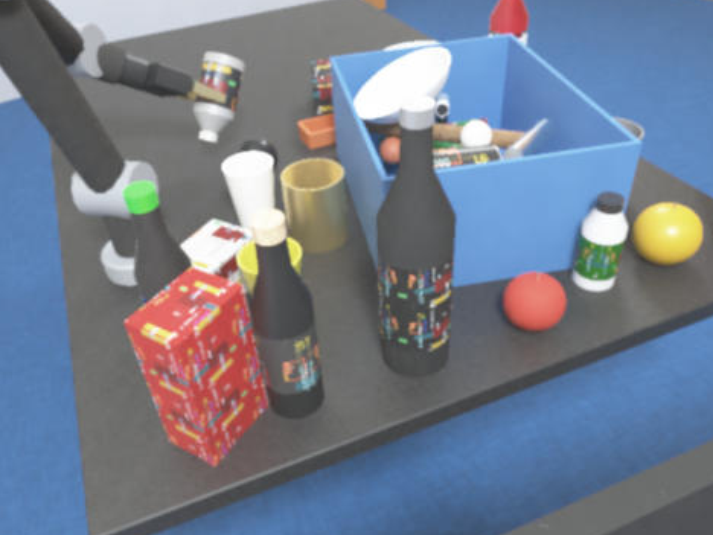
Next, the distance between the mug near (x=316, y=208) and the bottle near (x=416, y=252). Answer in centimeters. Tell me briefly.
Answer: Best guess: 28.2 cm.
Check which of the bottle near (x=416, y=252) and point (x=480, y=58) is farther from the camera. Answer in a sentence.
Answer: My answer is point (x=480, y=58).
If I drew a straight line from the bowl near (x=402, y=84) to point (x=415, y=34), how long would it be, in centimeters? Tell me briefly.
Answer: approx 65.7 cm
